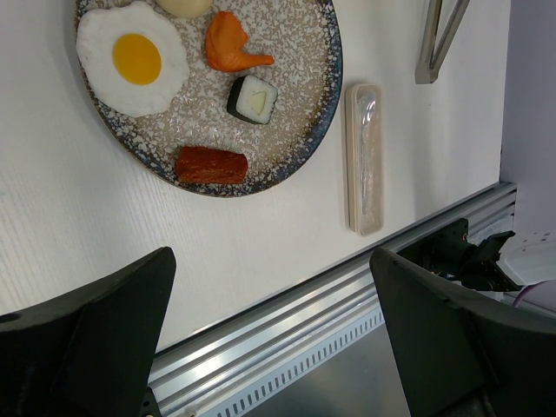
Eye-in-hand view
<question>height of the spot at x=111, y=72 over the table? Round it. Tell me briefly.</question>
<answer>It's 2 cm up.</answer>
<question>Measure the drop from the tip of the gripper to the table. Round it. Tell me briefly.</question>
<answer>The tips are 22 cm up.</answer>
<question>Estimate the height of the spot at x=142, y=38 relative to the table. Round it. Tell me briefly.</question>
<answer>Its height is 2 cm.</answer>
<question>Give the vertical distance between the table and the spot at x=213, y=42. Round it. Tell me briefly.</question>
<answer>Its height is 2 cm.</answer>
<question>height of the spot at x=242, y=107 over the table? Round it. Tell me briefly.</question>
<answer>Its height is 3 cm.</answer>
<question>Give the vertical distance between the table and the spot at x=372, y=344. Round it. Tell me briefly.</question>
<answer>It's 0 cm up.</answer>
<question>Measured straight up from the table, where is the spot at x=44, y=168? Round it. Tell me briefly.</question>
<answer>It's 0 cm up.</answer>
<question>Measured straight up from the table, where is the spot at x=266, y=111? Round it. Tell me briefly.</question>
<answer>Its height is 3 cm.</answer>
